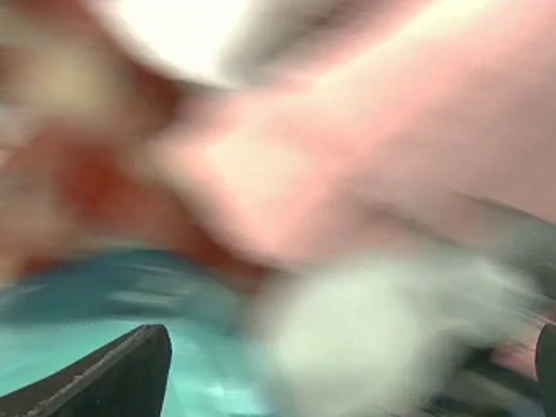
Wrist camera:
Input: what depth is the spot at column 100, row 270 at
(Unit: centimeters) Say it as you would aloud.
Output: forty-six centimetres
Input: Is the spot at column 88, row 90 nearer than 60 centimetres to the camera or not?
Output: yes
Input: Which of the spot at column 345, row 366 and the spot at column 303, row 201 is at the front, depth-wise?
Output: the spot at column 303, row 201
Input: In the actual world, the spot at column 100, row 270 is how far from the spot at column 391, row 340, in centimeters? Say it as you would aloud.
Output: twenty-seven centimetres
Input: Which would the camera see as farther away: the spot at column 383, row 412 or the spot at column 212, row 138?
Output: the spot at column 383, row 412
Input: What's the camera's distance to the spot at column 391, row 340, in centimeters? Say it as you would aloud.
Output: fifty-eight centimetres
